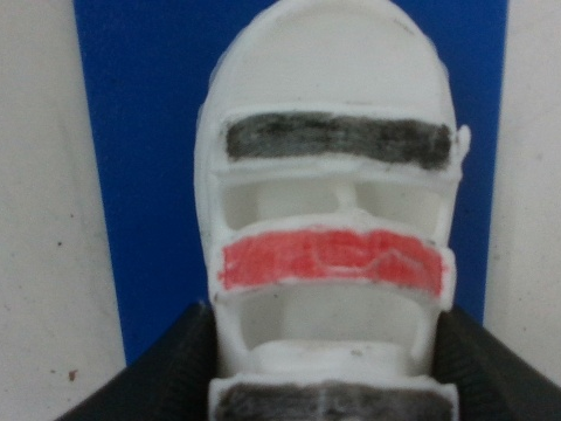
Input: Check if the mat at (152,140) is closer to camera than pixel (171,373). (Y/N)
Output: N
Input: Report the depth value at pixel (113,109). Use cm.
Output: Maybe 12.2 cm.
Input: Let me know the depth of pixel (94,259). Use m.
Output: Depth: 0.130 m.
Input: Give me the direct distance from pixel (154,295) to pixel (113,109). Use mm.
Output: approx 47 mm
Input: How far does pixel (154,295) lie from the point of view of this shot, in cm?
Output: Its depth is about 13.5 cm.
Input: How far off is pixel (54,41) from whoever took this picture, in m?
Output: Its depth is about 0.115 m.
